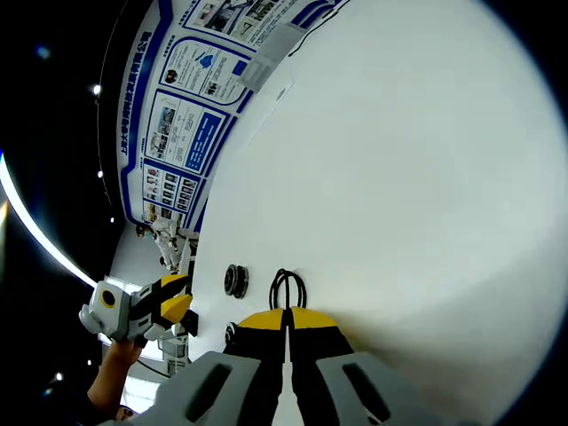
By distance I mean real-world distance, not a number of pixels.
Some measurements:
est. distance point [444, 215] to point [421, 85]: 0.098 m
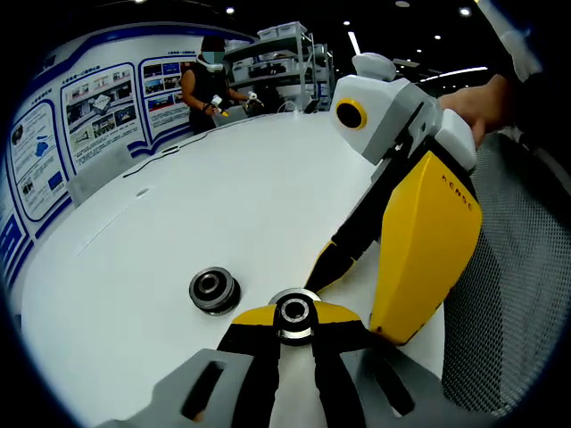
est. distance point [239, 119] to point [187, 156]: 1.053 m
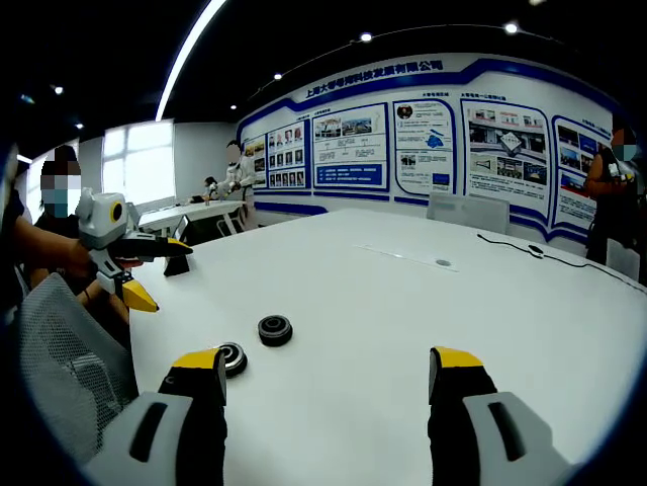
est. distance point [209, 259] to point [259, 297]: 0.266 m
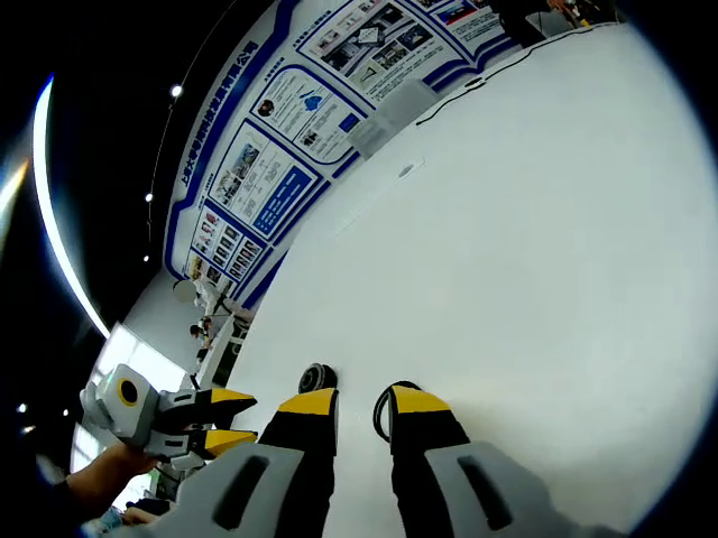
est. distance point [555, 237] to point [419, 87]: 1.007 m
